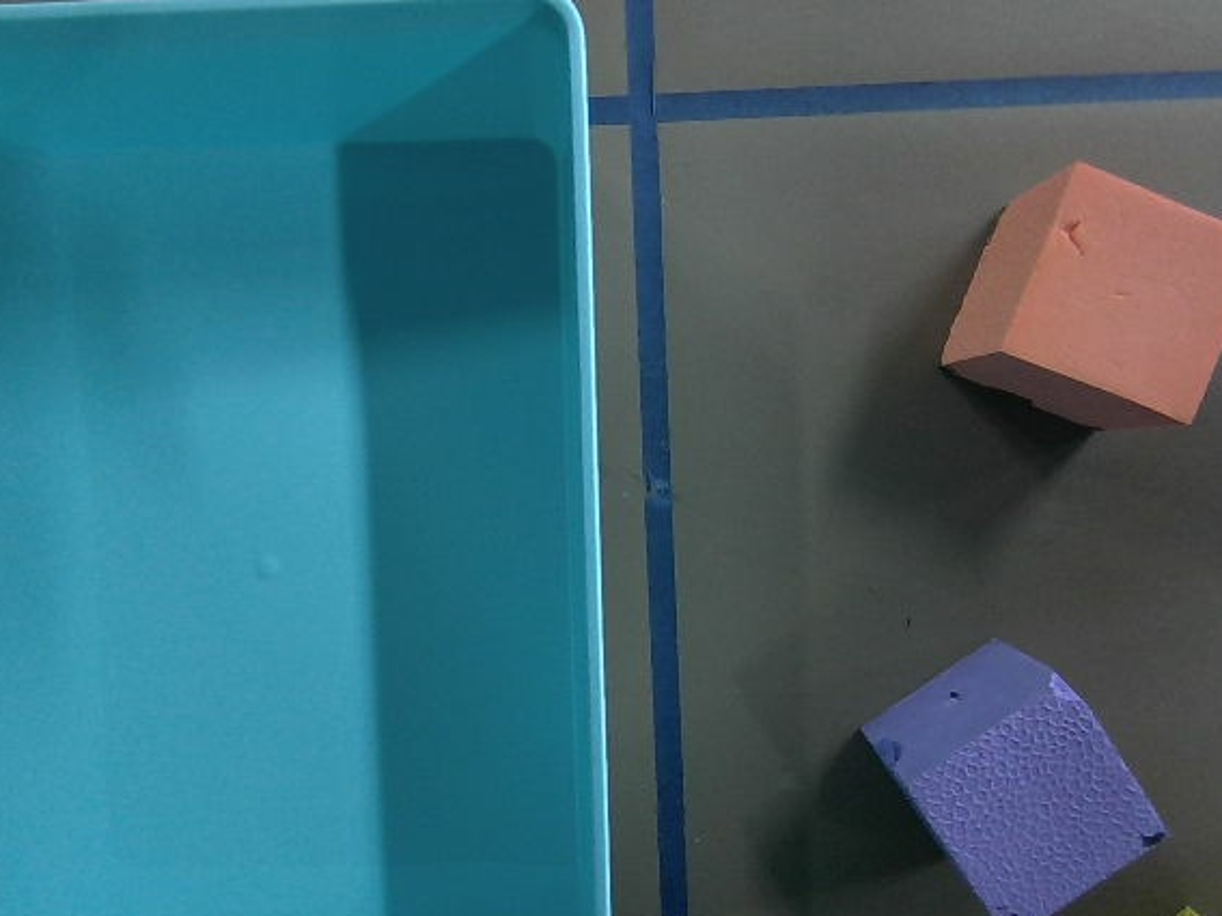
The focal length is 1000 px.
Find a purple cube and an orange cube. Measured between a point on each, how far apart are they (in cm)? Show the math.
Purple cube: pixel (1009, 783), depth ≈ 30.8 cm
Orange cube: pixel (1106, 292), depth ≈ 29.9 cm
Offset across the image ≈ 15.1 cm
Depth offset = 30.8 - 29.9 = 0.9 cm
Total distance = √(offset across the image² + depth offset²) = √(15.1² + 0.9²) = 15.1 cm
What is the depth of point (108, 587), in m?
0.364
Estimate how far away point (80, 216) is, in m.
0.356
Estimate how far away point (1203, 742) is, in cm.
36.4
